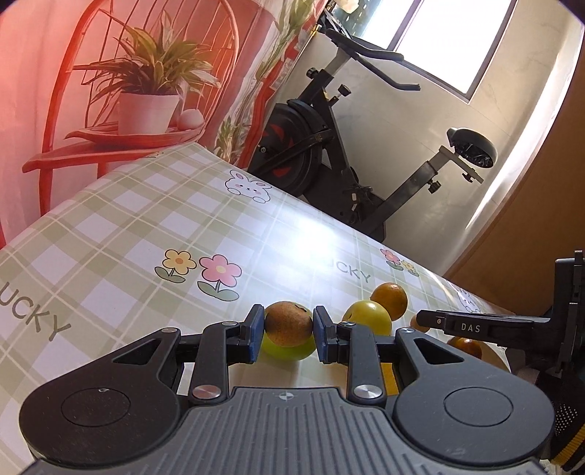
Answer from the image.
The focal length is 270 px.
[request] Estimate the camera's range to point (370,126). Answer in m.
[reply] 1.22 metres.
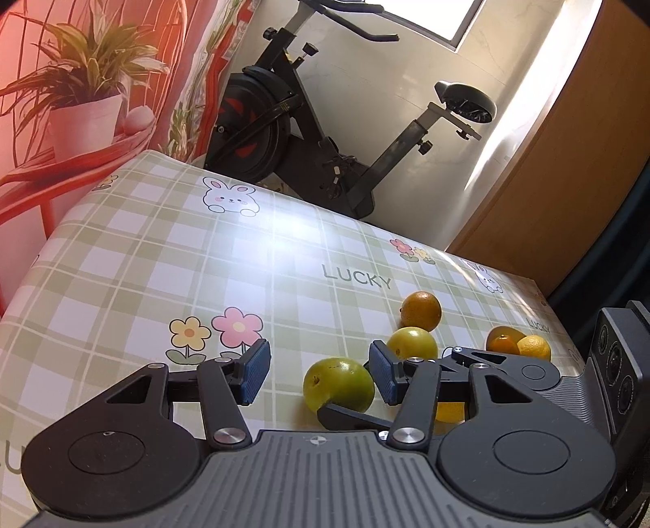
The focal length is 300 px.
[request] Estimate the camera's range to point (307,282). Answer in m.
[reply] 0.30 metres.
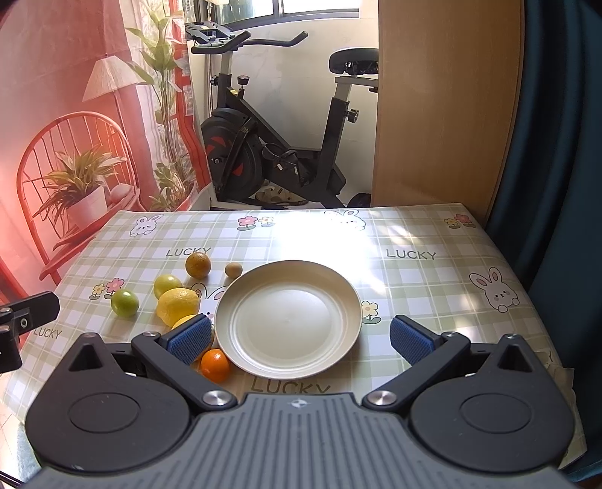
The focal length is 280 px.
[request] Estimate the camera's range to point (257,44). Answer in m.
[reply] 1.10 metres.
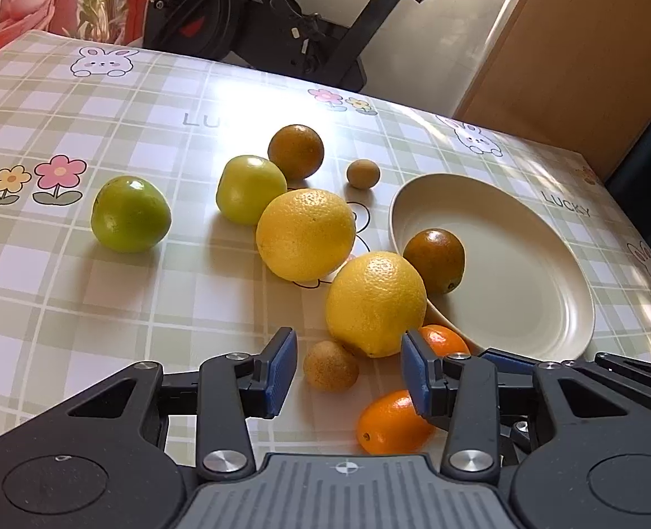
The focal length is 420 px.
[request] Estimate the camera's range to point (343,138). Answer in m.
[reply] 0.40 metres.
